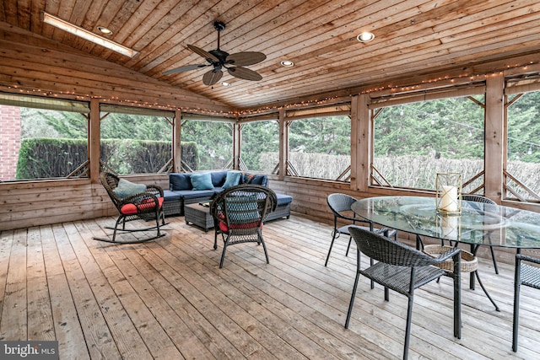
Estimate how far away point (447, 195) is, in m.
2.44
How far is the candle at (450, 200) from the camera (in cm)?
243.8
